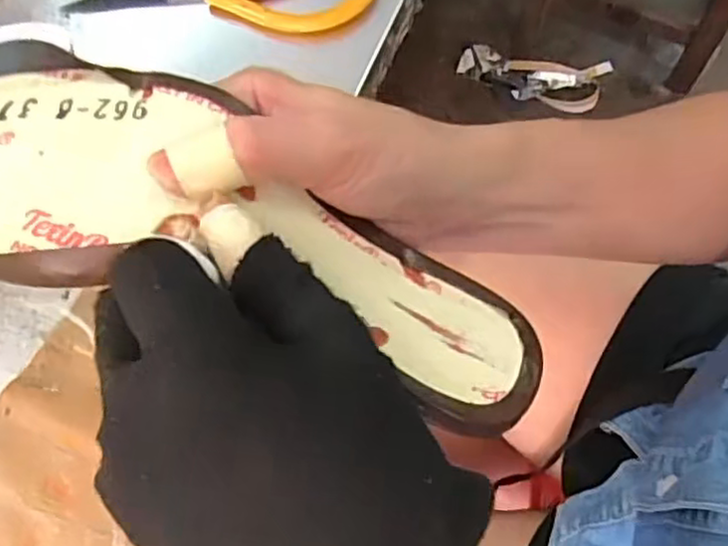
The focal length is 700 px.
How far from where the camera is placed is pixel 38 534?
12.84 inches

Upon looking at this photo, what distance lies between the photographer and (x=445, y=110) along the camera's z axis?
1300 millimetres

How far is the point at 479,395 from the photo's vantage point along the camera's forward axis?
0.239m

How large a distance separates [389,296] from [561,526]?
0.860 ft

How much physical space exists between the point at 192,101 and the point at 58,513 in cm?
21.4

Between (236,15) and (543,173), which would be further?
(236,15)

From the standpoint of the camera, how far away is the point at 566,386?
1.485ft

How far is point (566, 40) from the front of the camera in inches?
49.55

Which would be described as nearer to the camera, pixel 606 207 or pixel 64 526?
pixel 606 207

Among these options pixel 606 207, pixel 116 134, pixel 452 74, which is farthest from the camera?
pixel 452 74

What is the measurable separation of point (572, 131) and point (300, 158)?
127 millimetres

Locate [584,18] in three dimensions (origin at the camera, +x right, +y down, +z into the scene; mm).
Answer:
(393, -452, 1242)

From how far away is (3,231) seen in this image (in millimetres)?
204

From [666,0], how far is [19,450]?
1268 millimetres

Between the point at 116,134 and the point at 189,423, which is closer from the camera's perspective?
the point at 189,423

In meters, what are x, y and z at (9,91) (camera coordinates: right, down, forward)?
(-0.118, -0.060, 0.236)

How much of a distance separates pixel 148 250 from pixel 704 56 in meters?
1.107

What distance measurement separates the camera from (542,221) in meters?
0.280

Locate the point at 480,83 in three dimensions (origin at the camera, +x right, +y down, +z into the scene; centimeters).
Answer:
(20.8, -33.5, 123.7)

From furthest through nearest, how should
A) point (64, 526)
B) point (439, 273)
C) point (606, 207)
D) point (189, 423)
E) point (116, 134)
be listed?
point (64, 526)
point (606, 207)
point (439, 273)
point (116, 134)
point (189, 423)

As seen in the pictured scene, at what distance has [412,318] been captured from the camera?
0.795ft

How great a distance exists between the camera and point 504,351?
0.818 ft

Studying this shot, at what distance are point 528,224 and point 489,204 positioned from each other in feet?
0.087
